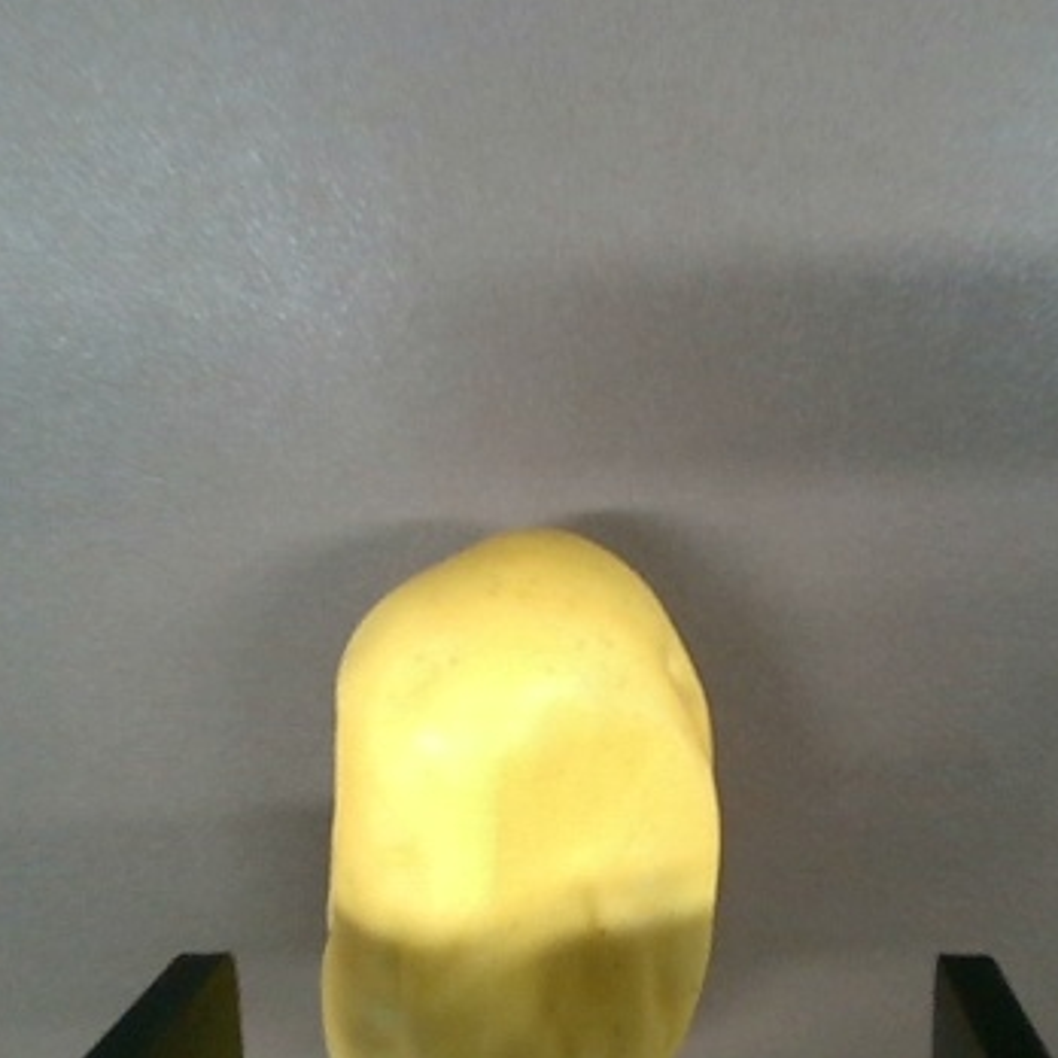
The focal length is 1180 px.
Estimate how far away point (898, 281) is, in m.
0.17
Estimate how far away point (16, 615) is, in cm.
17.6
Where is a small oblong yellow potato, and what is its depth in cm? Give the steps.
Position in the image: (527, 819)
Edge pixels: (332, 859), (715, 878)
Size in pixels = sqrt((715 - 332)^2 + (878 - 859)^2) = 383 px
Actual size ≈ 4.9 cm
Distance from the camera = focal length * actual size / size in pixels = 1180 * 4.9 / 383 = 15.1 cm
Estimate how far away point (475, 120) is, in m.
0.16
